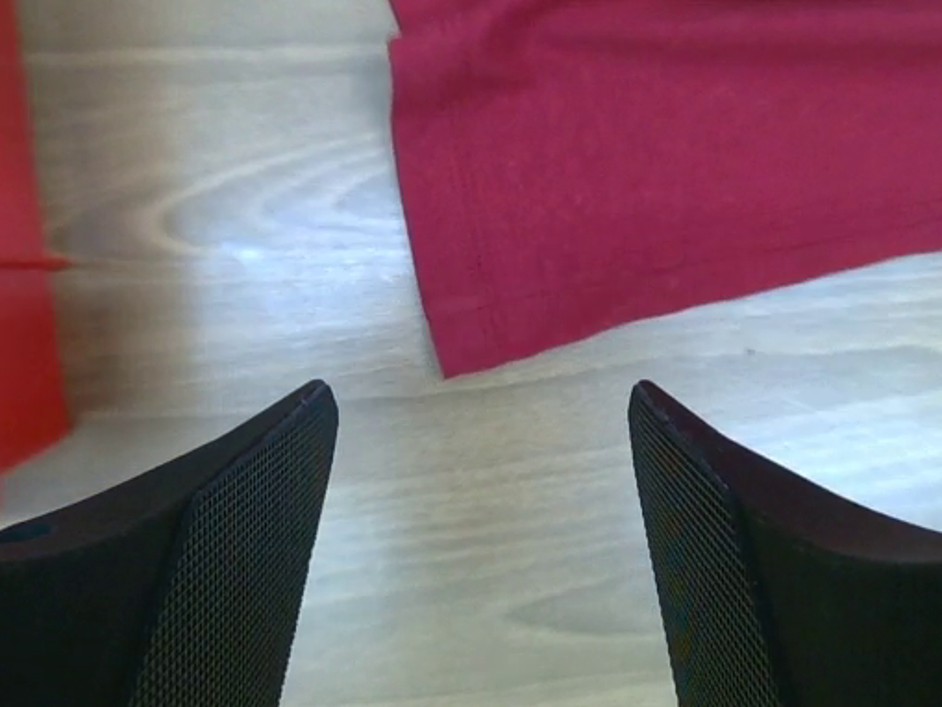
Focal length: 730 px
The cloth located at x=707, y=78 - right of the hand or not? Yes.
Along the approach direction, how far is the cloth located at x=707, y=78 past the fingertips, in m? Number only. 0.128
